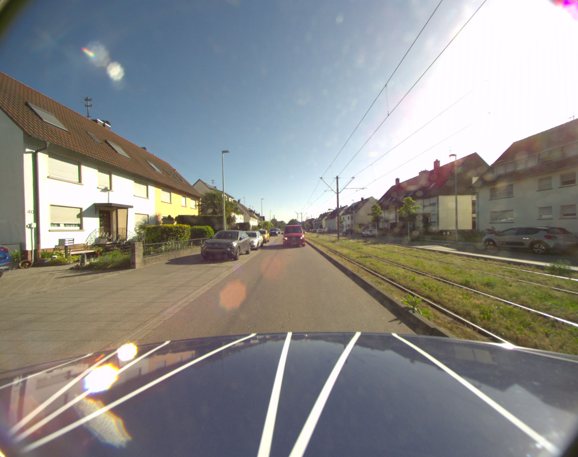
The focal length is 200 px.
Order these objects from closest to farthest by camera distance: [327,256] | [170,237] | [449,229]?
[327,256], [170,237], [449,229]

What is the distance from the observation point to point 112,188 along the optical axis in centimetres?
1391

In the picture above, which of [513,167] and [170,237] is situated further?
[513,167]

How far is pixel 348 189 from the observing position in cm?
2203

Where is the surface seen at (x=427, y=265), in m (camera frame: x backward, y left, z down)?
(-8.69, -5.88, 1.49)

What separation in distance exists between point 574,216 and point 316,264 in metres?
22.7

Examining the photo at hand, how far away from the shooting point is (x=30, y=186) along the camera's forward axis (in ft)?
31.2

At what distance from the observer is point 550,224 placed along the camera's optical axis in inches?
701

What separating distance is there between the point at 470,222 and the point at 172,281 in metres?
39.5

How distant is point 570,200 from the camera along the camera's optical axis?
16.5m

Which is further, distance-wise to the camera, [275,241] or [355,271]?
[275,241]

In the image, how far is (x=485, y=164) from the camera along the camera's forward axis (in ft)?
100

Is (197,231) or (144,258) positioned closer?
(144,258)

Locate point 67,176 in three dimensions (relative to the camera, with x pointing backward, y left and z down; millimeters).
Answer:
(-11249, 12311, -2990)

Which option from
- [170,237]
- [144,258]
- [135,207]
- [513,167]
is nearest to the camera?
[144,258]

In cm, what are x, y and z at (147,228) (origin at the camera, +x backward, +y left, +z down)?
(-1411, 992, -16)

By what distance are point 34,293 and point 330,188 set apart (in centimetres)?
2096

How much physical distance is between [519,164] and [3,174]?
3819 centimetres

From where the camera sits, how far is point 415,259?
10.5 m

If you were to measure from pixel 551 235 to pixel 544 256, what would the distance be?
1150 millimetres

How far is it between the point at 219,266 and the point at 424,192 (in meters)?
37.4

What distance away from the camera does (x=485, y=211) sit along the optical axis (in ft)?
77.9

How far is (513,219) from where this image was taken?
816 inches
